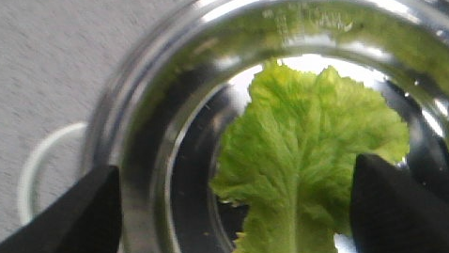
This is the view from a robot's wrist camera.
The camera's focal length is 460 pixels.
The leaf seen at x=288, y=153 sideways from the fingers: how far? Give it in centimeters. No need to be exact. right: 4 centimeters
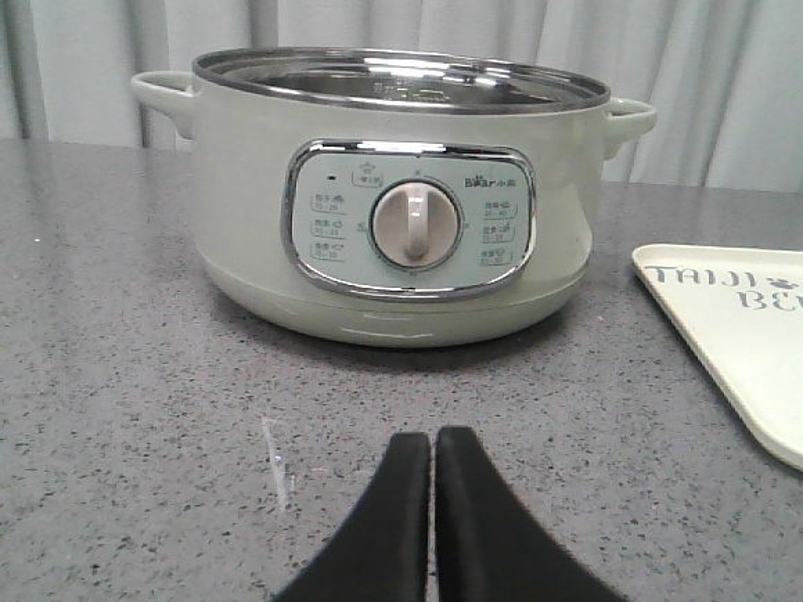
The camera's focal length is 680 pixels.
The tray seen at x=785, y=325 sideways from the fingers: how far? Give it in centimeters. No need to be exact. right: 23 centimeters
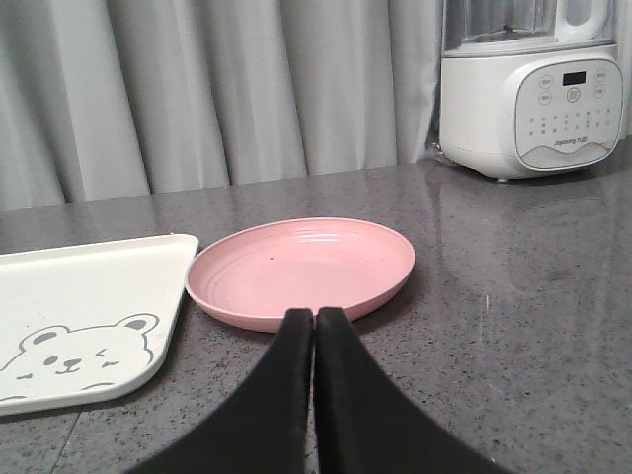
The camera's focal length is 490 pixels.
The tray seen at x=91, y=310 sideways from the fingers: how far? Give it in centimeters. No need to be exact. left: 19 centimeters
